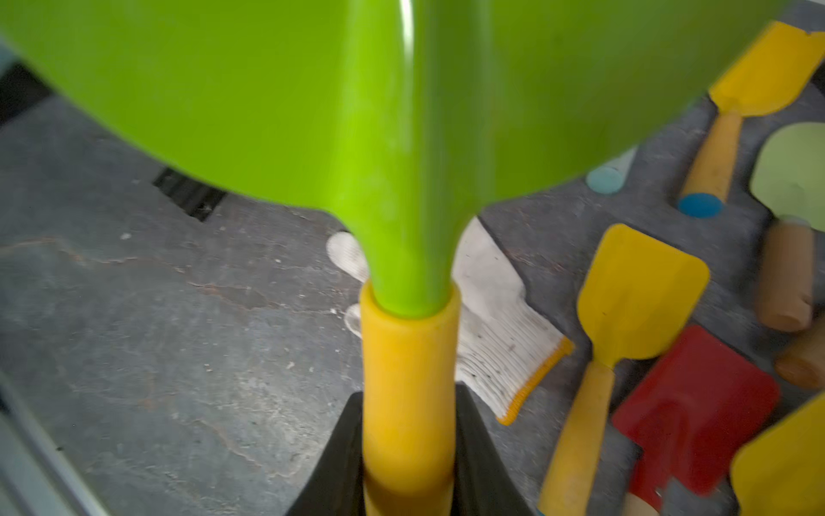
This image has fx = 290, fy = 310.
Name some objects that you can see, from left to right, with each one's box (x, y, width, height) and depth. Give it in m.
black plastic part: [153, 168, 73, 54]; 0.281 m
white glove: [327, 218, 246, 207]; 0.227 m
yellow spatula: [538, 224, 171, 292]; 0.228 m
red shovel: [612, 326, 167, 190]; 0.211 m

